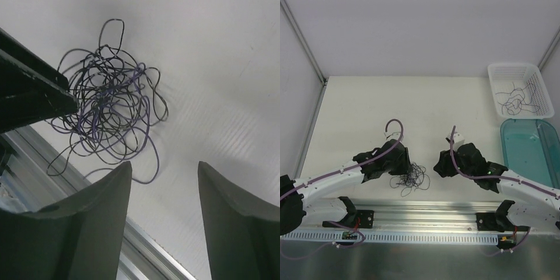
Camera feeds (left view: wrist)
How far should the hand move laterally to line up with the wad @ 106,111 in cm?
Left by 7.0 centimeters.
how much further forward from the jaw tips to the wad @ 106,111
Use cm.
About 12.5 centimeters.
